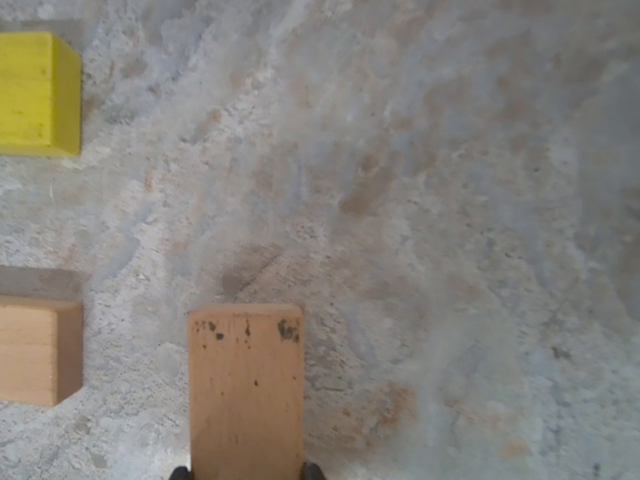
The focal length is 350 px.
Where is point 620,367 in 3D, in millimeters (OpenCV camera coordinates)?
(80, 34, 114)

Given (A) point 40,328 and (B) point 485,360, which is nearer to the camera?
(A) point 40,328

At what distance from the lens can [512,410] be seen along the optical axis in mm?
112

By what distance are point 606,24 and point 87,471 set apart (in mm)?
197

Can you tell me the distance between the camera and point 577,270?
0.114 m

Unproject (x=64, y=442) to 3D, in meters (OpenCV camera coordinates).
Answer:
(-0.090, 0.067, 0.102)

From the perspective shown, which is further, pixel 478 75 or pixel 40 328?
pixel 478 75

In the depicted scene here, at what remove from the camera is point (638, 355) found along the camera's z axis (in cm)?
11.5

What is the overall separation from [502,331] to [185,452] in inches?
4.07

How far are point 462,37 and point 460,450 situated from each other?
10.9cm

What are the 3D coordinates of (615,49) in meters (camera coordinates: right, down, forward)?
(0.072, -0.044, 0.115)

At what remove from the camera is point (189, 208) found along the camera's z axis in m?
0.106

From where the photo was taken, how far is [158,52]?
0.106m

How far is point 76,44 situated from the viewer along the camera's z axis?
10.4 cm

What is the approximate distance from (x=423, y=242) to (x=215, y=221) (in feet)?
0.203

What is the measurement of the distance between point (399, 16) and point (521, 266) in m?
0.073

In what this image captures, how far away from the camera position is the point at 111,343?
104 mm

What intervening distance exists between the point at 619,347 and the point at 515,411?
0.031 meters

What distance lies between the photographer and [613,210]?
0.115m

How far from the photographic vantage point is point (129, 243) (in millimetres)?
105
